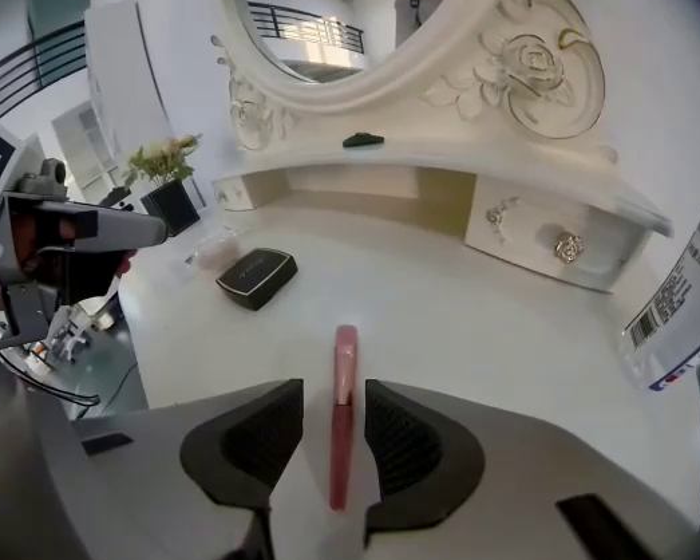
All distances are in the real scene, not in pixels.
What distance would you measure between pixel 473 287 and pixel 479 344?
0.177 feet

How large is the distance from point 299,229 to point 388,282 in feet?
0.537

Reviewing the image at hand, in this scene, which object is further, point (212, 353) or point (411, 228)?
point (411, 228)

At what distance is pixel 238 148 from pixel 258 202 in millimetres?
207

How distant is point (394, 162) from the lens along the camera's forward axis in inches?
6.76

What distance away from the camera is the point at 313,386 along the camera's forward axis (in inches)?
4.51

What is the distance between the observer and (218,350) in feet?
0.464

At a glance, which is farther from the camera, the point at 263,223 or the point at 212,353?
the point at 263,223

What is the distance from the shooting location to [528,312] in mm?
125

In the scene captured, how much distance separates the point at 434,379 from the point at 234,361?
13.8 centimetres

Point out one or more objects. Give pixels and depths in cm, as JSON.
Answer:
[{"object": "counter", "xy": [478, 326], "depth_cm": 12.7}, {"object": "black compact", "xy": [254, 273], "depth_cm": 18.0}, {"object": "pink tube", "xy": [344, 351], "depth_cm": 12.4}]

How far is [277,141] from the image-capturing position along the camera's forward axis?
1.201ft

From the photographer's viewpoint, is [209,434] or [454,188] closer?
[209,434]

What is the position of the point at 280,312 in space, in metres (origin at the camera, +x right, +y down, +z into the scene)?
(-0.059, 0.028, 0.164)

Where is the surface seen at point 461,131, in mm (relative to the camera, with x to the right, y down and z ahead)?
(141, -184, 204)

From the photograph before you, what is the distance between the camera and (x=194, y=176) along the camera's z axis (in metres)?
0.744

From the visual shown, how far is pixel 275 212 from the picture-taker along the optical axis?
346mm

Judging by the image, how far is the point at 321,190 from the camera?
387 mm
